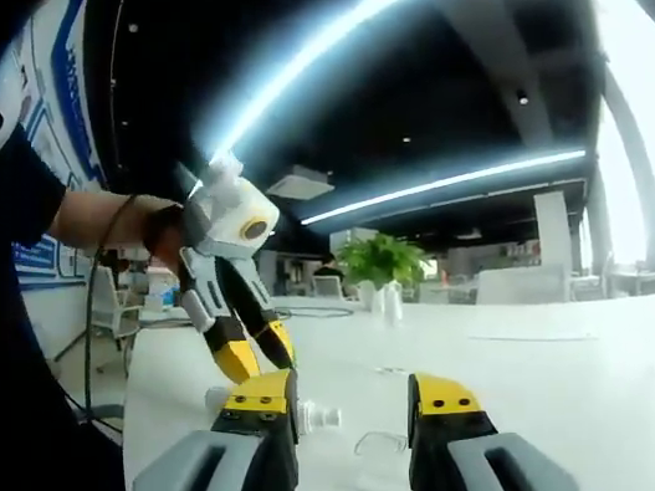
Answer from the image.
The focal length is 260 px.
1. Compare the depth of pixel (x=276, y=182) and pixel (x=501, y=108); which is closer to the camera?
Going with pixel (x=501, y=108).
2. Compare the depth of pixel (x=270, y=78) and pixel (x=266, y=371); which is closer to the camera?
Going with pixel (x=266, y=371).
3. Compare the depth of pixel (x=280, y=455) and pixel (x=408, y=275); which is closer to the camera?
Going with pixel (x=280, y=455).
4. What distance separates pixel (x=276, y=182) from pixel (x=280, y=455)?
Around 435.9 cm, point to point.
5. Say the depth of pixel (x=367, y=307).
About 104.1 cm.
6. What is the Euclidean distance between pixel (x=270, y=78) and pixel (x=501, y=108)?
The distance is about 248.9 cm.
